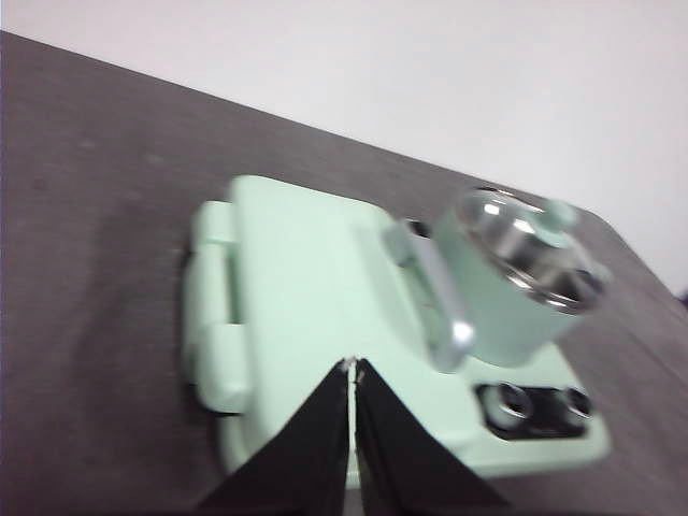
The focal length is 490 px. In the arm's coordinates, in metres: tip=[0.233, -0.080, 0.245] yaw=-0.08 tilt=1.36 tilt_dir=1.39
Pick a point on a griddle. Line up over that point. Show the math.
Griddle: at (306, 289)
Where the gripper would land: below the image
Error right in the image ≈ 0.019 m
Error up in the image ≈ 0.190 m
Image right, in the arm's axes = (cos(yaw), sin(yaw)) = (cos(-0.08), sin(-0.08)) = (0.997, -0.080)
Image up, in the arm's axes = (-sin(yaw), cos(yaw)) = (0.080, 0.997)
Move = error right × image right + error up × image up = 0.019 × (0.997, -0.080) + 0.190 × (0.080, 0.997) = (0.034, 0.188) m
New position = tip + move = (0.233, -0.080) + (0.034, 0.188) = (0.267, 0.108) m
Length of the move = √(0.034² + 0.188²) = 0.191 m
Lined up before moving (within 0.02 m)? 0.191 ≥ 0.02, so no
